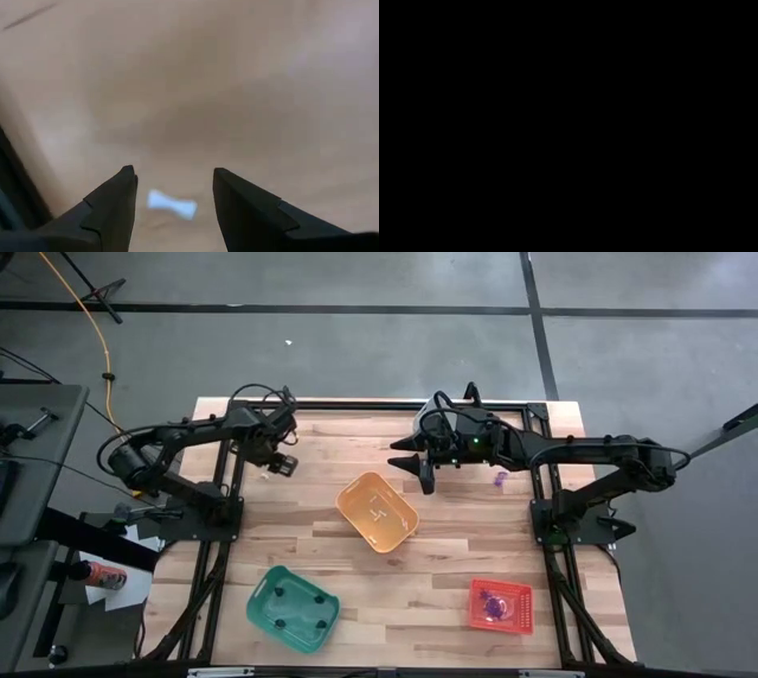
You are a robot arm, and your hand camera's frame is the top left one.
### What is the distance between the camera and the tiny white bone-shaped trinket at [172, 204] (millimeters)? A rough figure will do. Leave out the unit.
133

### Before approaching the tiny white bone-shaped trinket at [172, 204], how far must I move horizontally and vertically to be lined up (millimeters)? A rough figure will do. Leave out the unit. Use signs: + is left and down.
[1, 23]

